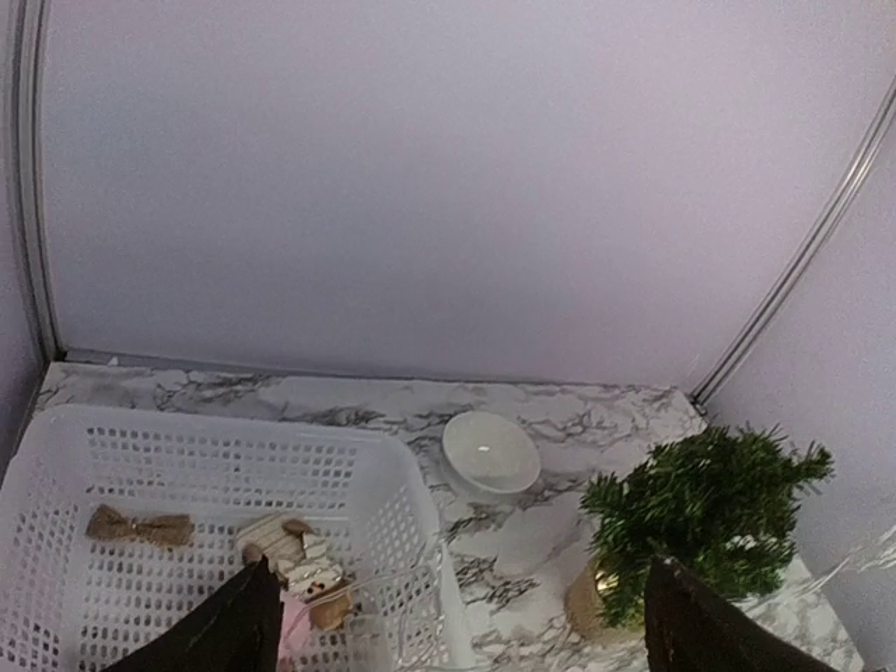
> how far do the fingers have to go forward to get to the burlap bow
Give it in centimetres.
roughly 18.2 cm
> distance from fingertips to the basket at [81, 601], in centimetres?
roughly 39.7 cm
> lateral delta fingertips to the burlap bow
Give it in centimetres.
left: 26.5 cm
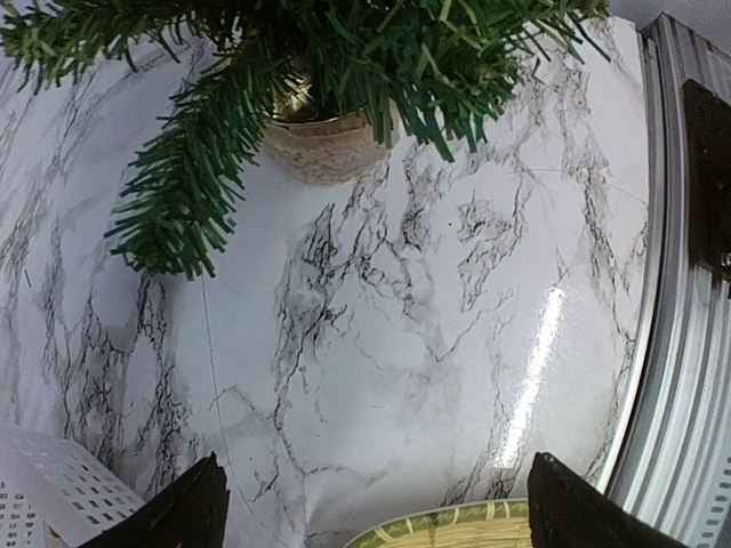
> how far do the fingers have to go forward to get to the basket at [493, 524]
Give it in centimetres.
roughly 3.6 cm
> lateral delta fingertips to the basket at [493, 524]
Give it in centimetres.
right: 6.2 cm
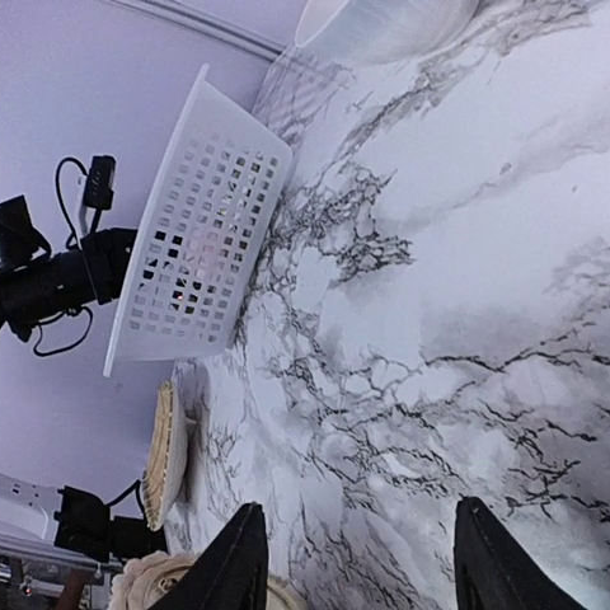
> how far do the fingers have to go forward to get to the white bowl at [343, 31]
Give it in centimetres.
roughly 14.2 cm
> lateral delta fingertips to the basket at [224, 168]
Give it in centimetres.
left: 10.1 cm
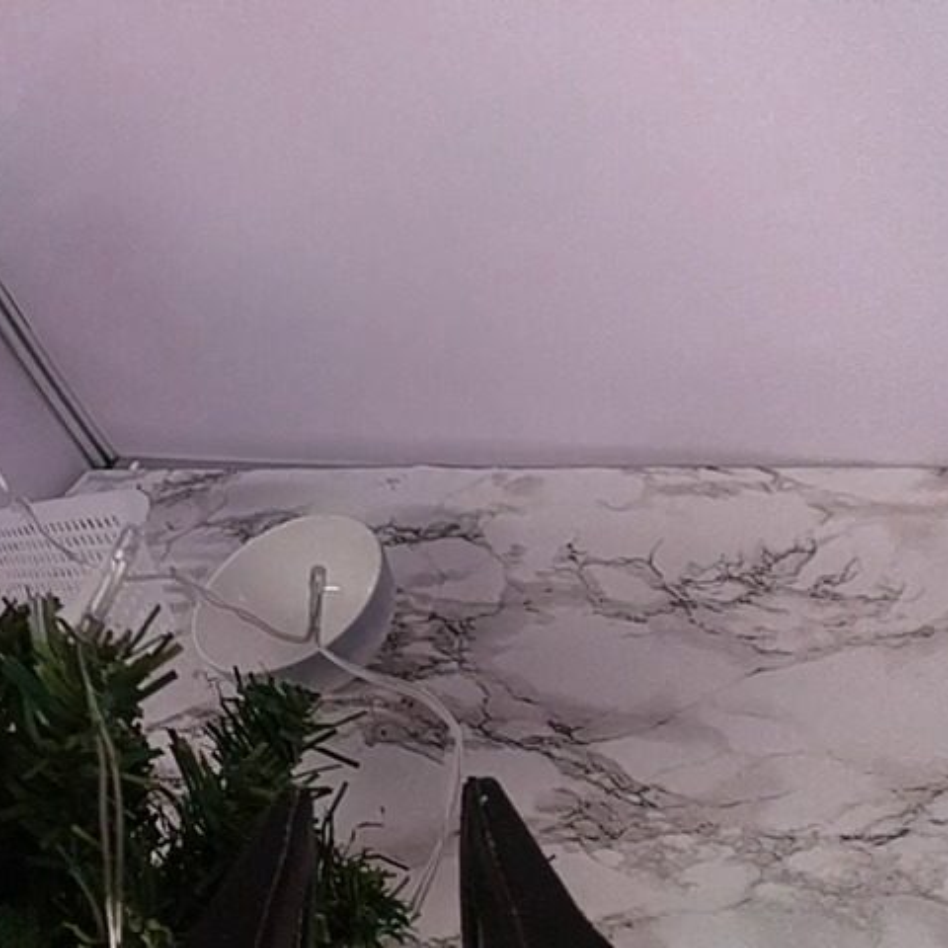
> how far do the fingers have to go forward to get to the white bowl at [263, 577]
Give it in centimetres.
roughly 28.4 cm
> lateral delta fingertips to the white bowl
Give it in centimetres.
left: 7.2 cm
